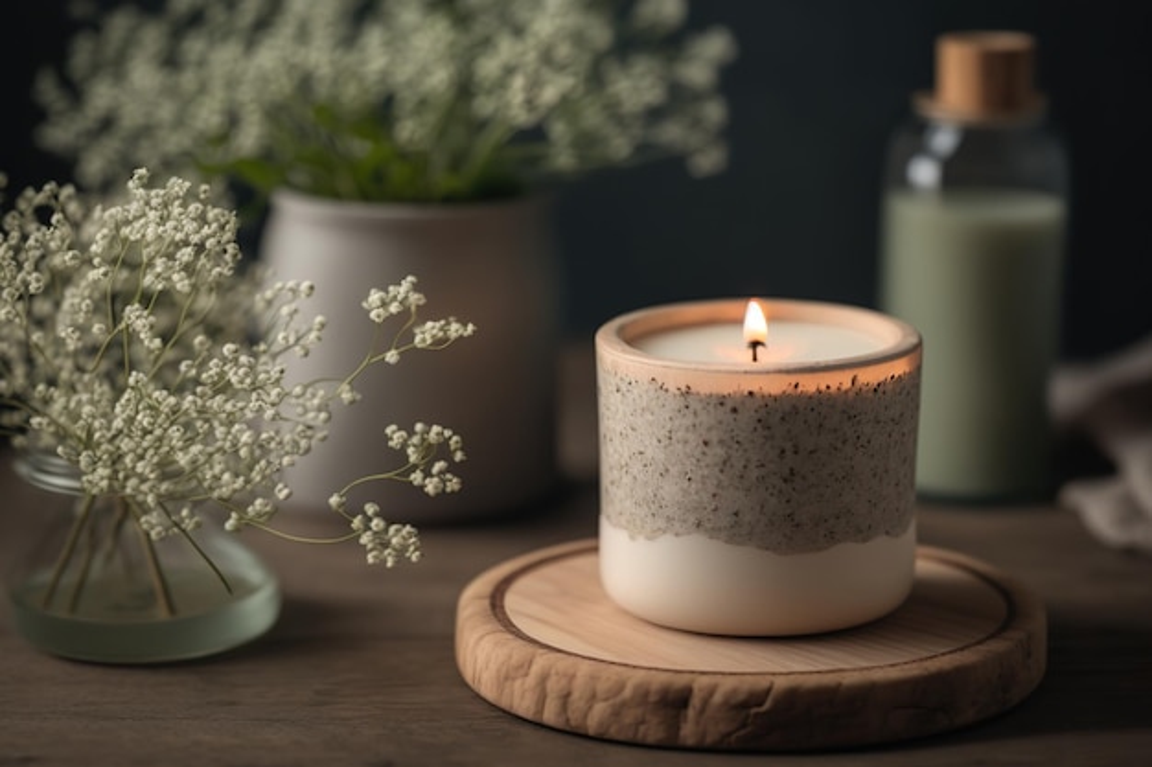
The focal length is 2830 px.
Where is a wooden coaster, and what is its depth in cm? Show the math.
Pixel: (744, 683)
Edge pixels: (457, 655), (1042, 666)
Span in the image = sqrt((1042 - 457)^2 + (666 - 655)^2) = 585 px
True span: about 14.9 cm
Depth = focal length * true span / span in the image = 2830 * 14.9 / 585 = 72.1 cm
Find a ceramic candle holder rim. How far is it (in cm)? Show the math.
Pixel: (781, 311)
Edge pixels: (597, 333), (917, 333)
Span in the image = 917 - 597 = 320 px
True span: about 8.8 cm
Depth = focal length * true span / span in the image = 2830 * 8.8 / 320 = 77.8 cm
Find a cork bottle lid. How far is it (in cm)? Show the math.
Pixel: (983, 78)
Edge pixels: (917, 98), (1033, 68)
Span in the image = sqrt((1033 - 917)^2 + (98 - 68)^2) = 120 px
True span: about 3.8 cm
Depth = focal length * true span / span in the image = 2830 * 3.8 / 120 = 89.6 cm
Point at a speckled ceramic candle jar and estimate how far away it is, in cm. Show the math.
Pixel: (759, 466)
Edge pixels: (744, 300), (773, 635)
Span in the image = sqrt((773 - 744)^2 + (635 - 300)^2) = 336 px
True span: about 8.7 cm
Depth = focal length * true span / span in the image = 2830 * 8.7 / 336 = 73.3 cm
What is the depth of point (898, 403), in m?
0.737
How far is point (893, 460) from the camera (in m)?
0.739
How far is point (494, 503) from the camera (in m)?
0.893
